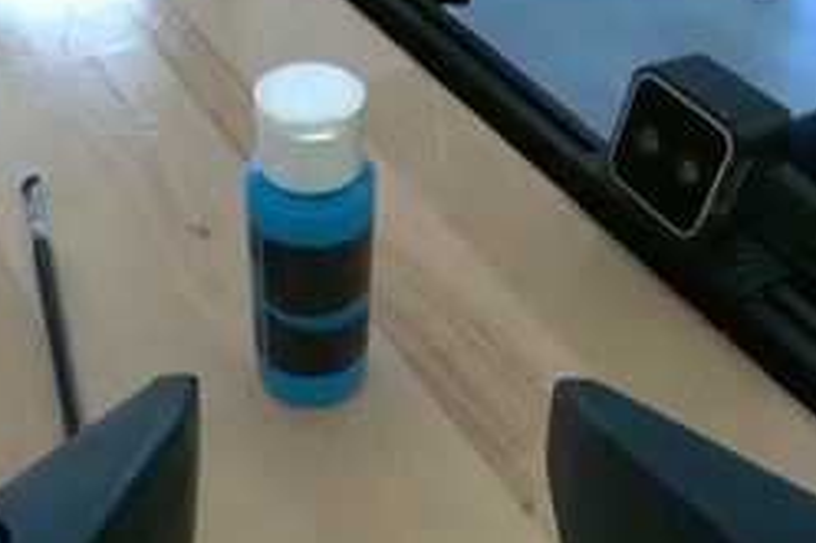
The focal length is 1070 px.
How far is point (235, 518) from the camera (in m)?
0.28
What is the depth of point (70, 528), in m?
0.07
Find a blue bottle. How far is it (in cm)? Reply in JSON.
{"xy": [310, 278], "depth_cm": 27.8}
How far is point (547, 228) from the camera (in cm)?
36.9
